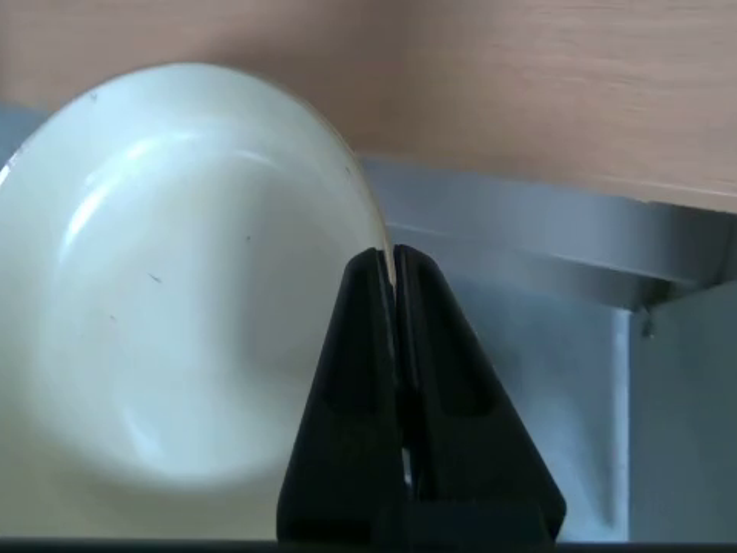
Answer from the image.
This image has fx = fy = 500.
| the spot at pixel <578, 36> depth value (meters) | 0.21 |
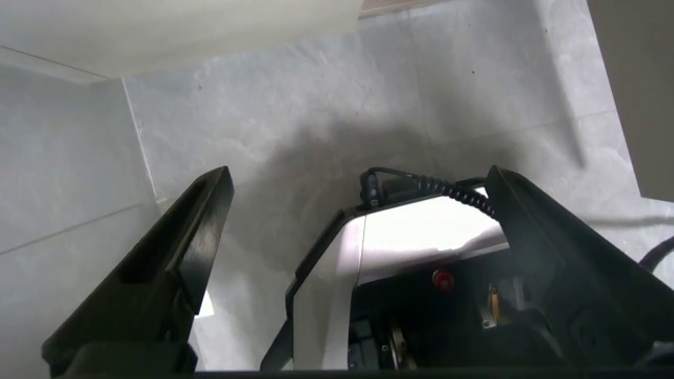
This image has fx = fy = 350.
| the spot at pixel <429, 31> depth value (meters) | 0.65 |
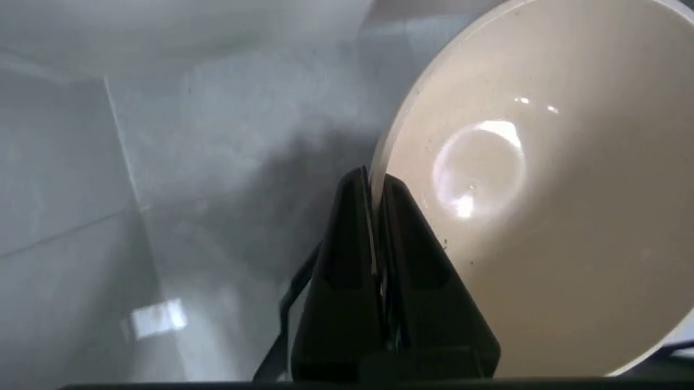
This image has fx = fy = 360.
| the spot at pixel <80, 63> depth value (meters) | 0.43 |
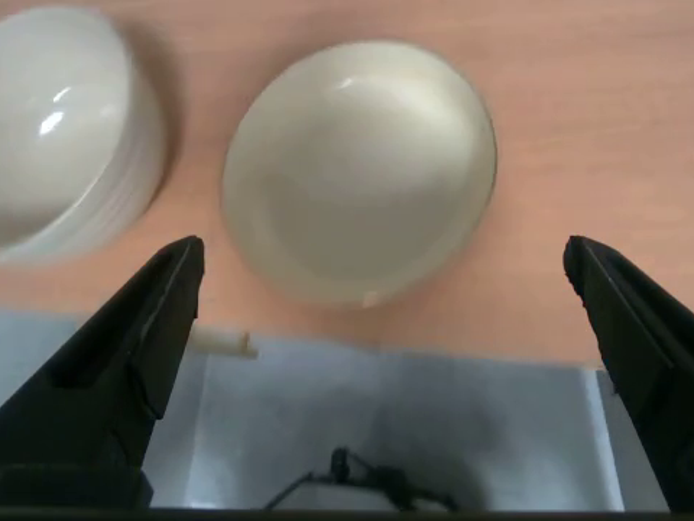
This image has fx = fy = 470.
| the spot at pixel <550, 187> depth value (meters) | 0.25 |
